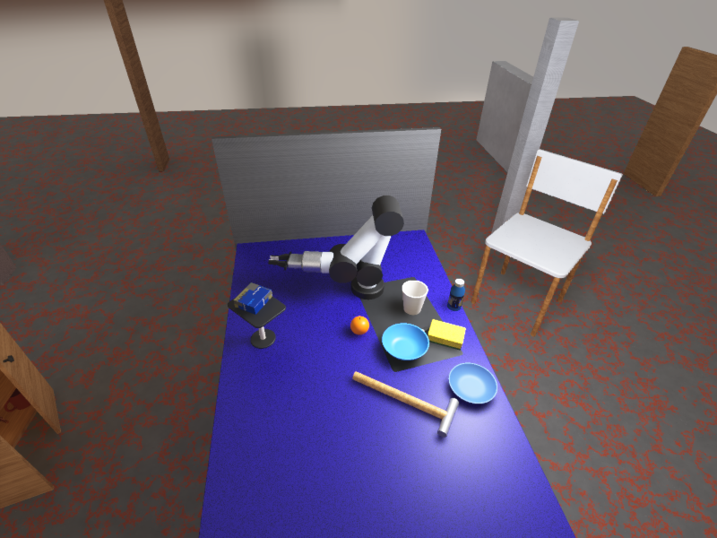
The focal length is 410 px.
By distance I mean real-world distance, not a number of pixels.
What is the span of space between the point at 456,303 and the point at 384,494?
0.678 metres

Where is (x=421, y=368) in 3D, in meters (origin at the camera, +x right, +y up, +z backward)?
(0.196, -0.307, -1.259)

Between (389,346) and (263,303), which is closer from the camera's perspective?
(263,303)

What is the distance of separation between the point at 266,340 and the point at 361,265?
40.4 cm

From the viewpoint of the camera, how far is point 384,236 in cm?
134.2

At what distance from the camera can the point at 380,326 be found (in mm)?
1388

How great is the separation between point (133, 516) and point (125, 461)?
9.66 inches

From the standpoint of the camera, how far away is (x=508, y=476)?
1010mm

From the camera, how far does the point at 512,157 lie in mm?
2618

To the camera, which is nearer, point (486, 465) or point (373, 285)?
point (486, 465)

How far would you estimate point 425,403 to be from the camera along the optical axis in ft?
3.730

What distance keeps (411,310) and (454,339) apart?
18.5 centimetres

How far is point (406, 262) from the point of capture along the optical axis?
1.665m

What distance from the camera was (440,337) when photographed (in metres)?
1.311

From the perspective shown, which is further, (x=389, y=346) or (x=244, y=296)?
(x=389, y=346)

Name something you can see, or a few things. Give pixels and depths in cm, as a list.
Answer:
- bowl [472,383]: 121.4 cm
- bottle [456,295]: 140.4 cm
- hammer [414,402]: 114.0 cm

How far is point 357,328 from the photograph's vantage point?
4.343 ft

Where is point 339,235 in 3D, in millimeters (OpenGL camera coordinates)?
(-85, 149, -1799)
